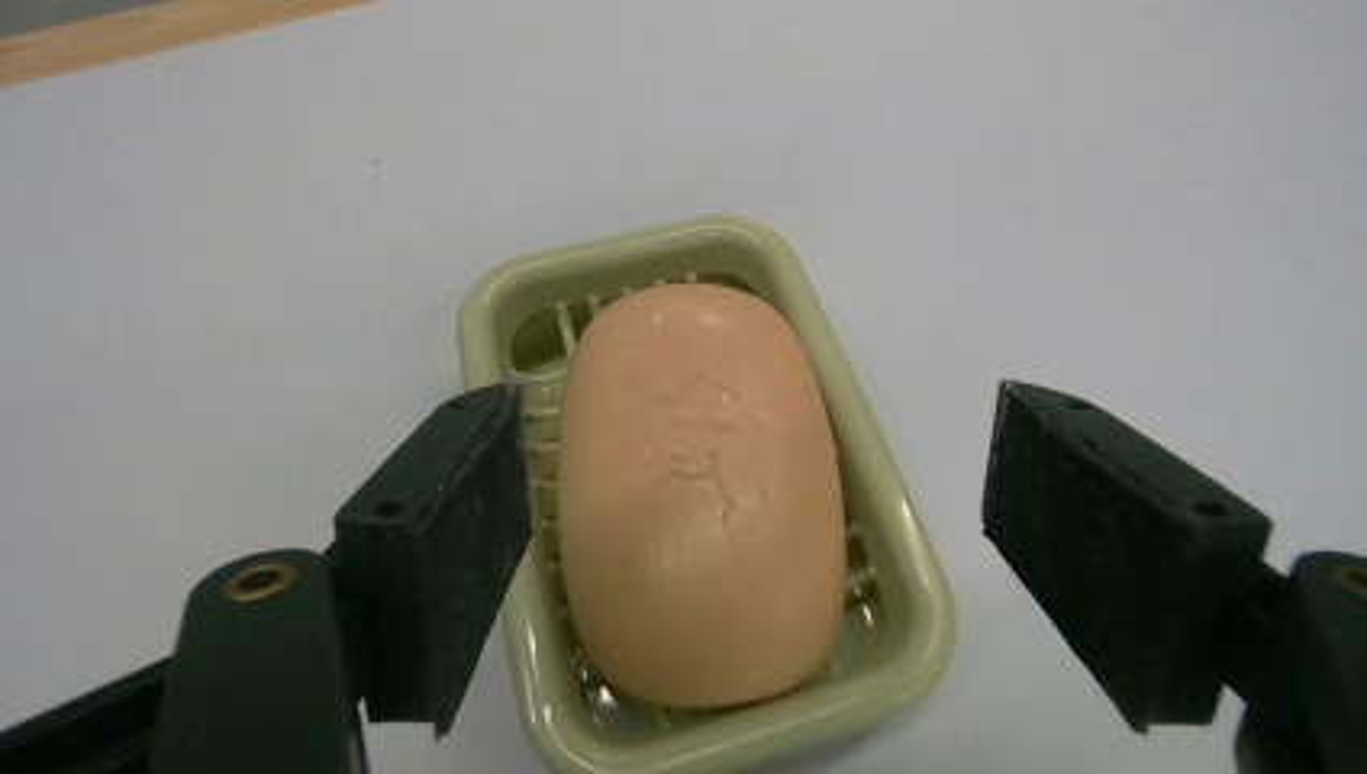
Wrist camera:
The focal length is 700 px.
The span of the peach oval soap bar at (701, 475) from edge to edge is 5 cm.
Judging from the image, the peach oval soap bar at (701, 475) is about 9 cm long.
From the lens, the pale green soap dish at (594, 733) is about 13 cm away.
